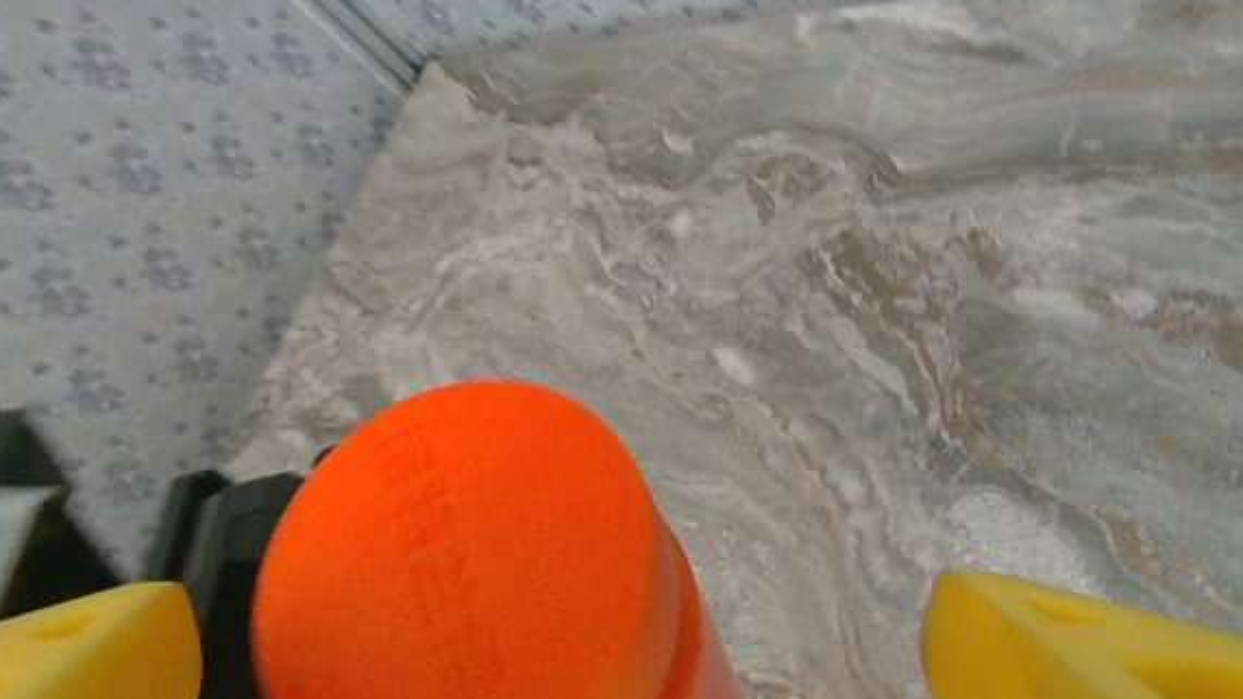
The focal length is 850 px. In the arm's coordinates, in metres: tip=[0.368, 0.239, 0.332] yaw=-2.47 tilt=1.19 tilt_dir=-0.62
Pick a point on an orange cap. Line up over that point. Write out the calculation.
Orange cap: pixel (462, 580)
Spot straight below the gripper: (561, 619)
Offset right in the picture ~ -0.011 m
Offset up in the picture ~ 0.006 m
Picture right, in the arm's axes = (cos(yaw), sin(yaw)) = (cos(-2.47), sin(-2.47)) = (-0.783, -0.622)
Picture up, in the arm's axes = (-sin(yaw), cos(yaw)) = (0.622, -0.783)
Move = offset right * picture right + offset up * picture up = -0.011 * (-0.783, -0.622) + 0.006 * (0.622, -0.783) = (0.012, 0.002) m
Target = tip + move = (0.368, 0.239) + (0.012, 0.002) = (0.380, 0.241) m
Length of the move = sqrt(0.012**2 + 0.002**2) = 0.012 m
Lined up already (within 0.02 m)? 0.012 < 0.02, so yes
